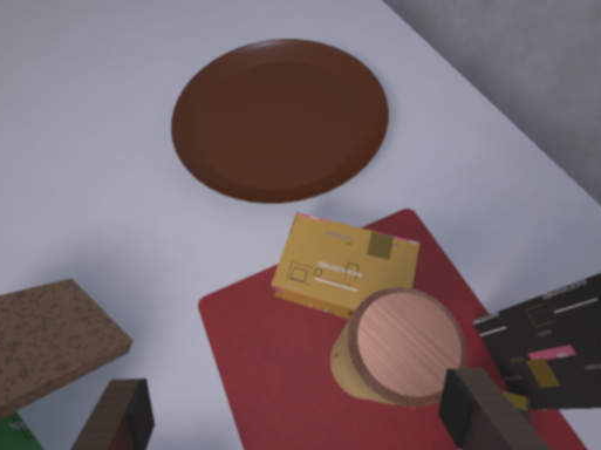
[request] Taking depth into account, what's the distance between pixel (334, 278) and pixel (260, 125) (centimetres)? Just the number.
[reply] 21.0
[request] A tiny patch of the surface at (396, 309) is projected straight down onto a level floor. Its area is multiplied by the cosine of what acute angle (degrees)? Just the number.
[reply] 0
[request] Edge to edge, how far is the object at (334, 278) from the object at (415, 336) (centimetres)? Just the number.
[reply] 0.4
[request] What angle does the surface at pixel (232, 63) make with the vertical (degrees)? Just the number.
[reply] 62
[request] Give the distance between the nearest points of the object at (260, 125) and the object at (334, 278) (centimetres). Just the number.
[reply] 2.2
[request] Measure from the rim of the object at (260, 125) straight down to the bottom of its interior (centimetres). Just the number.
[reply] 1.3
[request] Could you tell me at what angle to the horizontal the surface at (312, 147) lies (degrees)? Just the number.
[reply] 0
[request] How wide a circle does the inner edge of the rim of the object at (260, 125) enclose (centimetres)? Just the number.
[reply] 24.2
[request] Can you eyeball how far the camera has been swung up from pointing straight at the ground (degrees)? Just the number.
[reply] 27
